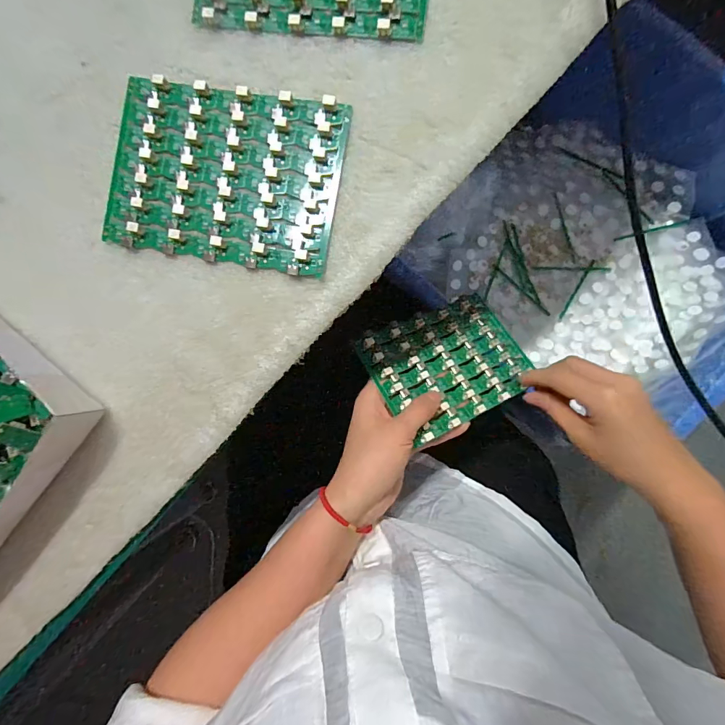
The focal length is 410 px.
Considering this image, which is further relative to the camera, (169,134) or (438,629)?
(169,134)

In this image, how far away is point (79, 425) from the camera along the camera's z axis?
27.3cm

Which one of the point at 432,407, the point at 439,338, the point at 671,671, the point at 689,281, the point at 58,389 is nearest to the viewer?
the point at 671,671

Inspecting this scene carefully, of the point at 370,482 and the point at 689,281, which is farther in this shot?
the point at 689,281

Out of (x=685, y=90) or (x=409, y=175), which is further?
(x=685, y=90)

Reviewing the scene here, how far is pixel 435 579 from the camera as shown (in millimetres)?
258

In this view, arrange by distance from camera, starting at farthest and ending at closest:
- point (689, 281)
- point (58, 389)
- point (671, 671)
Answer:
point (689, 281)
point (58, 389)
point (671, 671)

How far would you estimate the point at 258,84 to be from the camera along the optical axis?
279 mm

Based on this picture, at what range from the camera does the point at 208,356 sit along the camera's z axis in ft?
0.956

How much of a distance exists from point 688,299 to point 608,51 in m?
0.358

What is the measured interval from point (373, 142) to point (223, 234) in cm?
12.0

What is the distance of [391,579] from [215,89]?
34.9 cm

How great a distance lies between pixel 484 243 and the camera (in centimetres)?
63.4

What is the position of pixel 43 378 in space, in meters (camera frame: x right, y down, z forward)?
(-0.209, 0.011, 0.265)

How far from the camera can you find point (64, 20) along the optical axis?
11.86 inches

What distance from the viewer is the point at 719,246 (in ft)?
1.882

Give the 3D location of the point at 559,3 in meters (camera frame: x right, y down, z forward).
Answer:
(0.126, -0.230, 0.259)

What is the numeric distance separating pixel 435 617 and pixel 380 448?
4.55 inches

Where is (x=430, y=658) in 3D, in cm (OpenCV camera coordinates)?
(3.7, 16.1, 22.0)

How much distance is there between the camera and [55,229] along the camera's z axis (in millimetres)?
294

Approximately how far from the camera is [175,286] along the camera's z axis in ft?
0.950

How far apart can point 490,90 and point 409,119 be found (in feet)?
0.180

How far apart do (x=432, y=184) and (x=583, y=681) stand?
0.288 m
